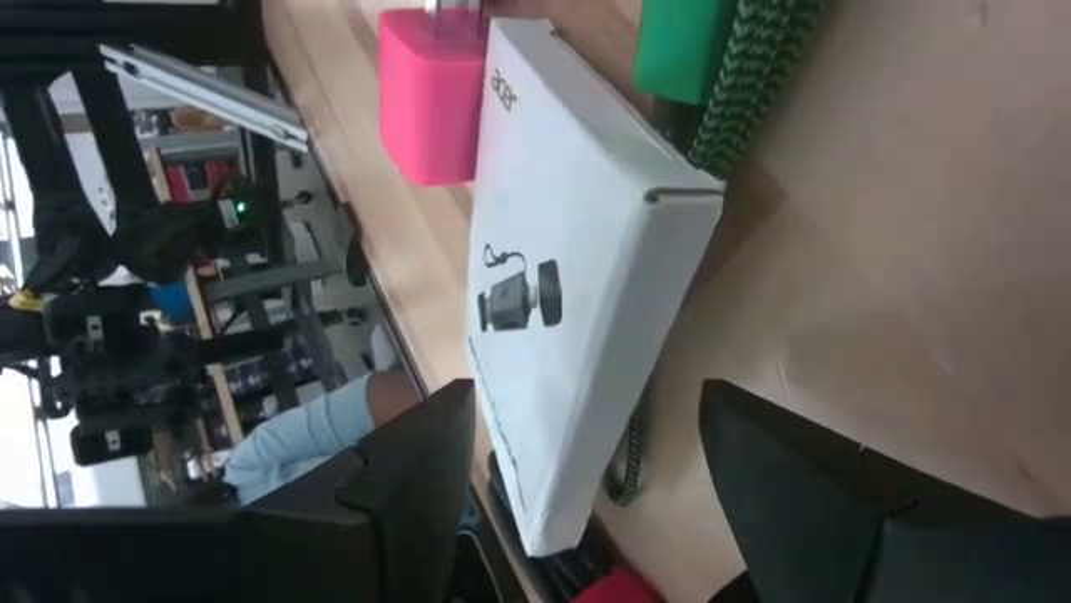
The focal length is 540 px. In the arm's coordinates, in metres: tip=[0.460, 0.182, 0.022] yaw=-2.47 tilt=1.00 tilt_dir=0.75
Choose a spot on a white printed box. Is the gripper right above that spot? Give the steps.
White printed box: pixel (569, 302)
Where the gripper would land: (592, 396)
Gap right in the picture ≈ -0.006 m
Gap up in the picture ≈ 0.019 m
Picture right, in the arm's axes = (cos(yaw), sin(yaw)) = (cos(-2.47), sin(-2.47)) = (-0.783, -0.622)
Picture up, in the arm's axes = (-sin(yaw), cos(yaw)) = (0.622, -0.783)
Move = gap right · picture right + gap up · picture up = -0.006 · (-0.783, -0.622) + 0.019 · (0.622, -0.783) = (0.017, -0.011) m
Target = tip + move = (0.460, 0.182) + (0.017, -0.011) = (0.477, 0.171) m
Length of the move = √(0.017² + (-0.011)²) = 0.02025 m
Lined up (within 0.02 m)? 0.02025 ≥ 0.02, so no
